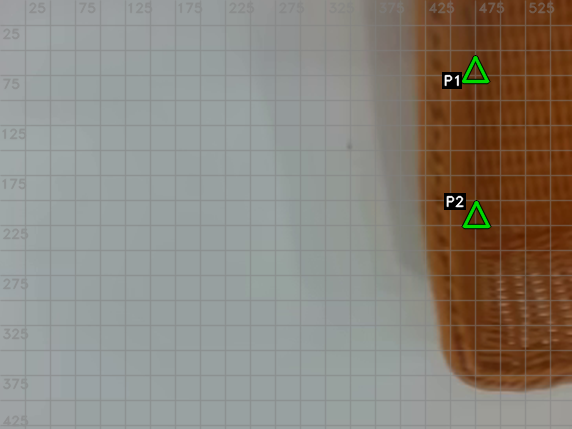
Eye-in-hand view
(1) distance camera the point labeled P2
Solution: 51.8 centimeters
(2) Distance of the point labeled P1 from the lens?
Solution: 46.6 centimeters
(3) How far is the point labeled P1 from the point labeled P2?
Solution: 8.8 centimeters
